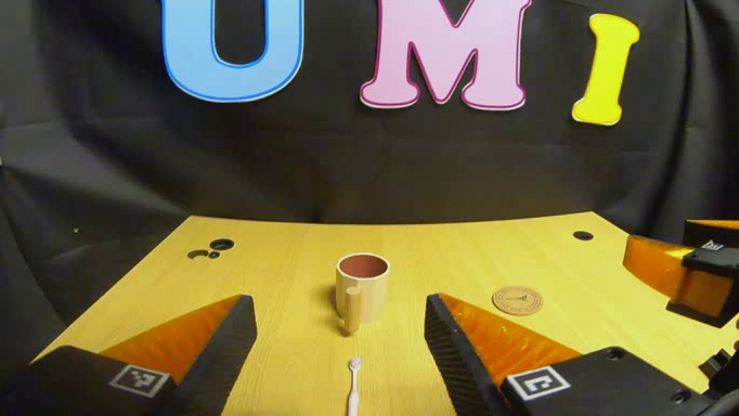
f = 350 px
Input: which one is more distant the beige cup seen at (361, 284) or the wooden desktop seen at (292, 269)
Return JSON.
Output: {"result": "wooden desktop"}
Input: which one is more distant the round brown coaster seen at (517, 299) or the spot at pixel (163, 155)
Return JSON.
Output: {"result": "spot at pixel (163, 155)"}
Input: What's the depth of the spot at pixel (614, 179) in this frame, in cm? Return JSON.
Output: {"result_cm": 78.6}
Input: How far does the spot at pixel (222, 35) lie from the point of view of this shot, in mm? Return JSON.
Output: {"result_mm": 523}
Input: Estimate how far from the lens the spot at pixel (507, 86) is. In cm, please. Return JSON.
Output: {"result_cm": 61.6}
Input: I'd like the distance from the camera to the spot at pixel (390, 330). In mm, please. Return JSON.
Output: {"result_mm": 480}
